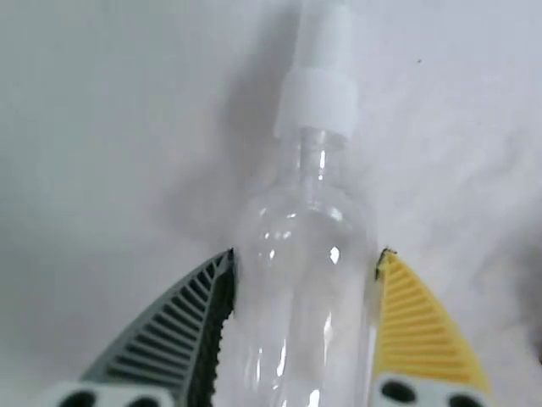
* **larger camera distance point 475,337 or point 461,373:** Point 475,337.
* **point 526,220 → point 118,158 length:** 13 centimeters.
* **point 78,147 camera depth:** 11 centimeters.
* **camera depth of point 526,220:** 12 centimeters.
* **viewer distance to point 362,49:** 11 centimeters.
